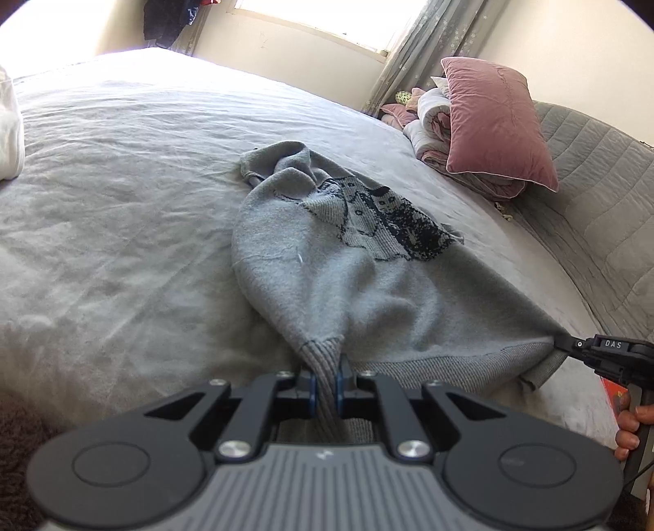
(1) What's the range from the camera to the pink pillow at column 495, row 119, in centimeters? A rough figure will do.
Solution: Around 79 centimeters.
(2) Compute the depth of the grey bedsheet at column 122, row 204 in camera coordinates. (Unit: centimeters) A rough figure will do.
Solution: It's about 24 centimeters away.
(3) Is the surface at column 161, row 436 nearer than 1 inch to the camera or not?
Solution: No
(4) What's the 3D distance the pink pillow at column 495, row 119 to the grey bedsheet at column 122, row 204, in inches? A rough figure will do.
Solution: Roughly 42 inches.
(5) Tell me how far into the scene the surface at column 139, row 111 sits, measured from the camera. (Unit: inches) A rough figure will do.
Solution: The depth is 17 inches.
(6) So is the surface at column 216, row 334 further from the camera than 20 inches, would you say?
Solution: No
